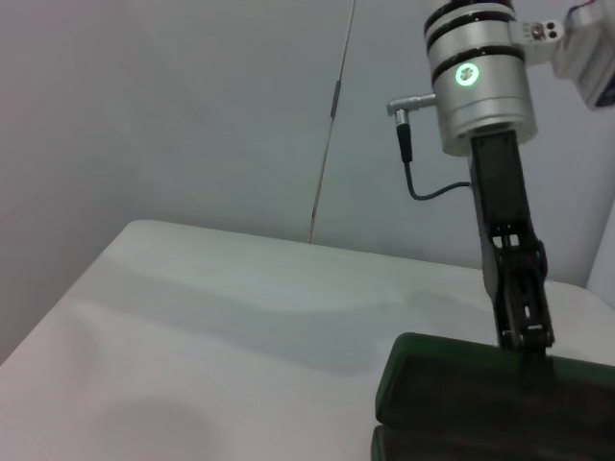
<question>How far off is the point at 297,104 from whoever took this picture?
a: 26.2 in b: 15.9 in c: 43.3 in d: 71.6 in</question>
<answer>a</answer>
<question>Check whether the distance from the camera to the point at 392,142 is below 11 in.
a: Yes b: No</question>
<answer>b</answer>
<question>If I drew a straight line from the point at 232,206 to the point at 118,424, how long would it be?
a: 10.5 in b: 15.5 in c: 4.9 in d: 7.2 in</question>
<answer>b</answer>
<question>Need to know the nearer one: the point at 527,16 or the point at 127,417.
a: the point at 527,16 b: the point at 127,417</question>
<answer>b</answer>
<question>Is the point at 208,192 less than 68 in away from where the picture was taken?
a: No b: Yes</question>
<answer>b</answer>
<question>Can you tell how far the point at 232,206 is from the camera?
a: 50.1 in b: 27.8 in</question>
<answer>b</answer>
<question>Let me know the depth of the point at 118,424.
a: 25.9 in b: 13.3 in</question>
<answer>b</answer>
